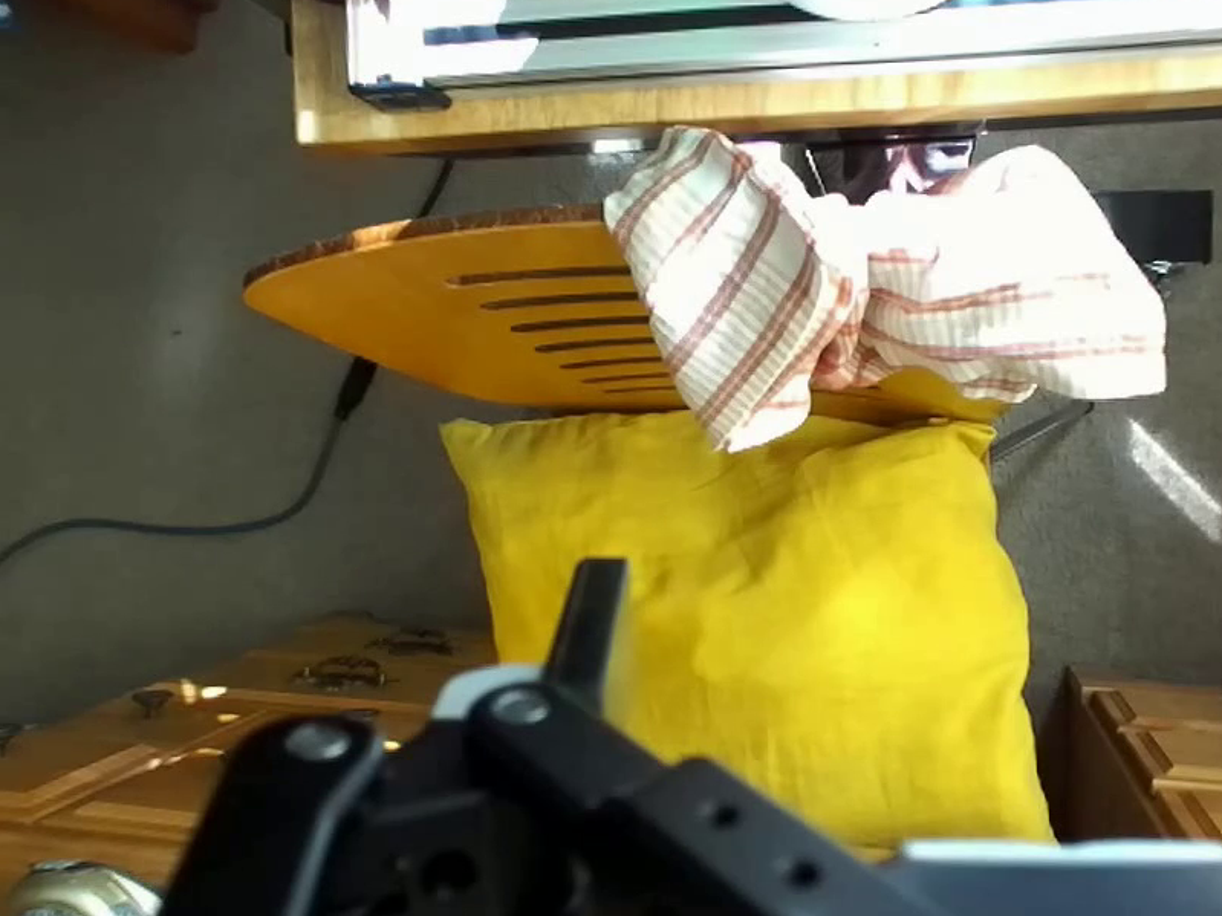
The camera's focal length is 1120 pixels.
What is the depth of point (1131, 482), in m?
1.25
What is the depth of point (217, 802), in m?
0.10
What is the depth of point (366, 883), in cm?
10.3
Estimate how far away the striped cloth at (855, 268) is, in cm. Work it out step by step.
Real size: about 22.1 cm
Edges: (643, 297), (1111, 233)
Size in the image = sqrt((1111 - 643)^2 + (297 - 233)^2) = 472 px
Distance = focal length * real size / size in the image = 1120 * 22.1 / 472 = 52.4 cm
